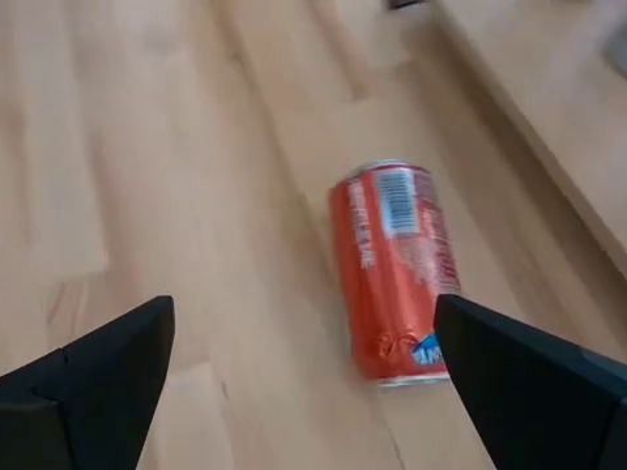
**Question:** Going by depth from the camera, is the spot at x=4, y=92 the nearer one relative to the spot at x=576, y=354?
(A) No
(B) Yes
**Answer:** (A) No

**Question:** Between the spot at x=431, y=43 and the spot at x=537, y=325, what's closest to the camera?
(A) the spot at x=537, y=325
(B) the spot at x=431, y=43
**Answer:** (A) the spot at x=537, y=325

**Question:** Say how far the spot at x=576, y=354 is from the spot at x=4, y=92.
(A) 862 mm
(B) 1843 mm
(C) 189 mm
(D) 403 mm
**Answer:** (D) 403 mm

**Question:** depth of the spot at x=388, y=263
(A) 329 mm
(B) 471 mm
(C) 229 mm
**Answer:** (C) 229 mm

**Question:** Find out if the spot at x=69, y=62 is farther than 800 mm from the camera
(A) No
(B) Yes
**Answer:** (A) No

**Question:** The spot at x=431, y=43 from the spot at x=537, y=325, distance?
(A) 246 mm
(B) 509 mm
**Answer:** (A) 246 mm

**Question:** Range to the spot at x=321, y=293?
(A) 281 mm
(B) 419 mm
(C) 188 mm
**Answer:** (A) 281 mm

